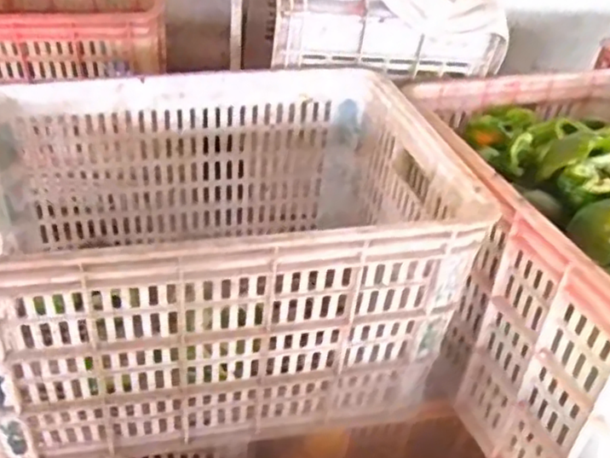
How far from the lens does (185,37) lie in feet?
4.46

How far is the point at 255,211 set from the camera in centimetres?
91.9

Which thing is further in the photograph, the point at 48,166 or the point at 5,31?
the point at 5,31

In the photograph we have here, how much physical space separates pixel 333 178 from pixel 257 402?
375 mm

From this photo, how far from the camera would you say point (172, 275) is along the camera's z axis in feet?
1.73

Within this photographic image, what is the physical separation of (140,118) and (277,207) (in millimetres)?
236

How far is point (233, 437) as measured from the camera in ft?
2.31

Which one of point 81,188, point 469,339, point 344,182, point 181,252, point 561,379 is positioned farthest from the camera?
point 344,182

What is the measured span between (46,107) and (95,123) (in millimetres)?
61

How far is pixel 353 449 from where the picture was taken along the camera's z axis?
2.782 ft

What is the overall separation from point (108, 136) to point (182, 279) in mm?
342

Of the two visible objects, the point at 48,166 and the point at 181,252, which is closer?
the point at 181,252

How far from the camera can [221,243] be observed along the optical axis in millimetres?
526

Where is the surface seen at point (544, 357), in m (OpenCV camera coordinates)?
(0.221, 0.121, 0.603)

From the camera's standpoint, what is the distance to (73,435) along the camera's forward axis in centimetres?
62.3

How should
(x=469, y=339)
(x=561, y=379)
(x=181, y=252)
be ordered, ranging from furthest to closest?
(x=469, y=339) → (x=561, y=379) → (x=181, y=252)

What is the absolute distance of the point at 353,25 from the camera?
32.74 inches

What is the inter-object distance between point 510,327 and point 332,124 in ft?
1.17

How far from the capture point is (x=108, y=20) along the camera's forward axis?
924 mm

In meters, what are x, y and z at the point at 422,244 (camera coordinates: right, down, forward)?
(0.104, 0.015, 0.582)

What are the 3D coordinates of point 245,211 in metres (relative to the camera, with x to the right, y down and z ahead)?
(-0.088, -0.024, 0.914)

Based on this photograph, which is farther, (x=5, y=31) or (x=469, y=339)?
(x=5, y=31)

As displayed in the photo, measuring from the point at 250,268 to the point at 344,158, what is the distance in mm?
390
